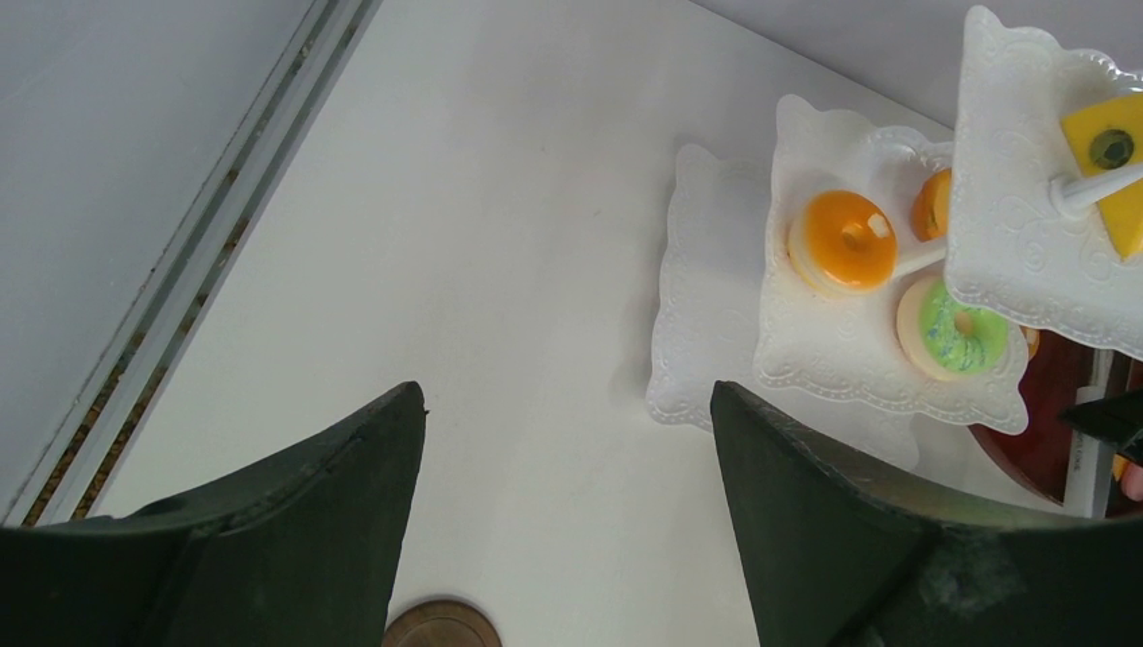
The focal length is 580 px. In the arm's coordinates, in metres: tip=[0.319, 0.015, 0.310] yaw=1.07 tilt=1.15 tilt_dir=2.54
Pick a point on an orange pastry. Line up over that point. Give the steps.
Orange pastry: at (930, 208)
Where the gripper would land: (488, 450)
Gap right in the picture: about 0.264 m
Gap up in the picture: about 0.143 m
Picture right, in the arm's axes = (cos(yaw), sin(yaw)) = (cos(1.07), sin(1.07)) = (0.480, 0.877)
Picture up, in the arm's axes = (-sin(yaw), cos(yaw)) = (-0.877, 0.480)
Move = gap right * picture right + gap up * picture up = 0.264 * (0.480, 0.877) + 0.143 * (-0.877, 0.480) = (0.001, 0.300) m
New position = tip + move = (0.319, 0.015) + (0.001, 0.300) = (0.320, 0.315) m
Distance to move = sqrt(0.001^2 + 0.300^2) = 0.300 m
Already lined up (within 0.02 m)? 0.300 >= 0.02, so no
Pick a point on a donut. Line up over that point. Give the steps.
Donut: at (950, 333)
Where the gripper would land: (488, 450)
Gap right in the picture: about 0.270 m
Gap up in the picture: about 0.063 m
Picture right, in the arm's axes = (cos(yaw), sin(yaw)) = (cos(1.07), sin(1.07)) = (0.480, 0.877)
Picture up, in the arm's axes = (-sin(yaw), cos(yaw)) = (-0.877, 0.480)
Move = gap right * picture right + gap up * picture up = 0.270 * (0.480, 0.877) + 0.063 * (-0.877, 0.480) = (0.074, 0.267) m
New position = tip + move = (0.319, 0.015) + (0.074, 0.267) = (0.393, 0.282) m
Distance to move = sqrt(0.074^2 + 0.267^2) = 0.277 m
Already lined up (within 0.02 m)? 0.277 >= 0.02, so no
